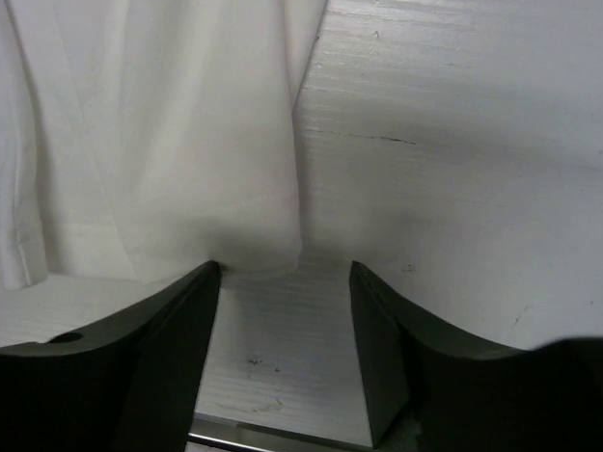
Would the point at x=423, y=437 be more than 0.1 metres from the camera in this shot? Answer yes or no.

No

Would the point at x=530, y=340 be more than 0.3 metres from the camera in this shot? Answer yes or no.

No

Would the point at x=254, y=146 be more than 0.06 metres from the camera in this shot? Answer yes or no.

Yes

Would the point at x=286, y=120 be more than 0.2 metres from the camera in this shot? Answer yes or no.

No

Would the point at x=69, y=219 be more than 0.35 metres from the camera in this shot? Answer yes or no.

No

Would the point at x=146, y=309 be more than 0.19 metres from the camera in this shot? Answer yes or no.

No

